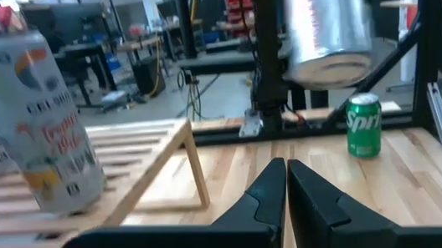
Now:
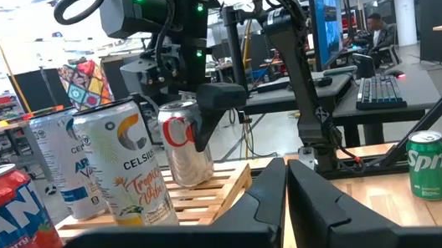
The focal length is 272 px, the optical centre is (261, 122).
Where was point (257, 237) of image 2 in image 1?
on the gripper
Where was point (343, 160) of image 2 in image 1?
[288, 122]
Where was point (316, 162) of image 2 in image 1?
[261, 123]
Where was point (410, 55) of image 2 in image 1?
hidden
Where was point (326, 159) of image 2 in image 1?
[271, 120]
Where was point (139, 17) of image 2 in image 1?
moved
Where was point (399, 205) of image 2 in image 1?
[336, 164]
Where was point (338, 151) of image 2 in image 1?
[284, 113]
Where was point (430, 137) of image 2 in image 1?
[368, 99]
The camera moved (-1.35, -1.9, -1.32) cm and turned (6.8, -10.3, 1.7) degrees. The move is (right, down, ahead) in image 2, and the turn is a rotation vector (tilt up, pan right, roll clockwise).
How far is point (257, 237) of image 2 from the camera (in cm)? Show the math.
Same point in image 1: it moves with the camera, so can't triangulate
Depth by eye ≈ 3.4 cm
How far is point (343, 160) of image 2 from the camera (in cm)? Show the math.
Same point in image 1: (288, 122)
Lens distortion: small
With the camera's turn undone = (288, 122) rotated by (-6.8, 10.3, -1.7) degrees = (340, 154)
Parallax in y = 154 - 160 = -6 px, too small to triangulate
Depth by eye ≈ 70.9 cm
